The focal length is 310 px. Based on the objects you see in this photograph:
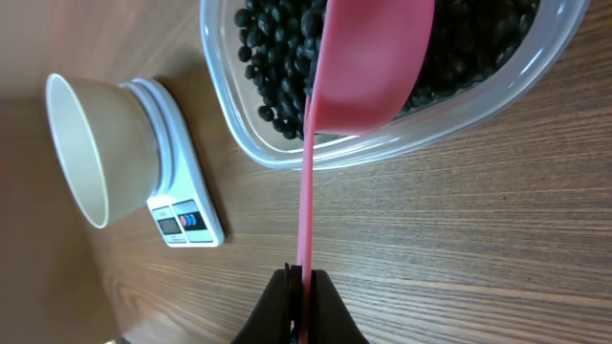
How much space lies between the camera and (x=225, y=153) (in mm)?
323

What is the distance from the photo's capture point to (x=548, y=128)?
14.3cm

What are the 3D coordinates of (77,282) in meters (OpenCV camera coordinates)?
(-0.682, 0.337, 0.931)

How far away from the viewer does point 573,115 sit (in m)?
0.136

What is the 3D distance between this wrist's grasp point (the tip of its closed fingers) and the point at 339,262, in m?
0.167

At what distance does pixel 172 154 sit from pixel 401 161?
0.838ft

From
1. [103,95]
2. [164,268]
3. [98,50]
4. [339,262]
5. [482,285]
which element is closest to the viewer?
[482,285]

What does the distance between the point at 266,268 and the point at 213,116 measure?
0.168m

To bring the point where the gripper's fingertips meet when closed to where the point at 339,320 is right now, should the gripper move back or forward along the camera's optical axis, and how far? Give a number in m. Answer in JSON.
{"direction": "back", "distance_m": 0.032}

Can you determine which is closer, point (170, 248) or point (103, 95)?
point (103, 95)

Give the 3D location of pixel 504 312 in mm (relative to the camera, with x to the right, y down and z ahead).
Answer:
(117, 82, 177)

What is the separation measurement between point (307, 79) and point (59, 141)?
0.373 metres

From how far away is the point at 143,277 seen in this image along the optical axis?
2.125 feet

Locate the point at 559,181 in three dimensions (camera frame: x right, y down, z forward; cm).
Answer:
(12.2, 0.5, 14.5)

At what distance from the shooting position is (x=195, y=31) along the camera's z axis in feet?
1.000

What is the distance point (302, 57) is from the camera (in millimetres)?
160

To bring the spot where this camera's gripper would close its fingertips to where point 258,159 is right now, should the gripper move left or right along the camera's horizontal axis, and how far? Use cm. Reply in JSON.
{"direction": "left", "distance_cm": 2.4}

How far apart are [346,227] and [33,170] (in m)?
1.053

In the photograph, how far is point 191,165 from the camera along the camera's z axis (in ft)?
1.130

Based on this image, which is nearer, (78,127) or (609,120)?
(609,120)

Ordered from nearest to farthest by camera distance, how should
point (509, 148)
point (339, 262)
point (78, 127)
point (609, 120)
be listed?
point (609, 120)
point (509, 148)
point (339, 262)
point (78, 127)

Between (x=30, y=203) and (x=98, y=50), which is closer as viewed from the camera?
(x=98, y=50)

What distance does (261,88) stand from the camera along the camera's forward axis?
7.23 inches

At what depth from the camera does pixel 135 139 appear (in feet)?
1.006

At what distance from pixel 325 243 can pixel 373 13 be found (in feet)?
0.629

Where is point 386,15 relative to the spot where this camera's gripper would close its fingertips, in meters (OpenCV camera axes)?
(0.029, -0.088, 0.010)

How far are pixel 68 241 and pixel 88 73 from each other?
2.069 ft
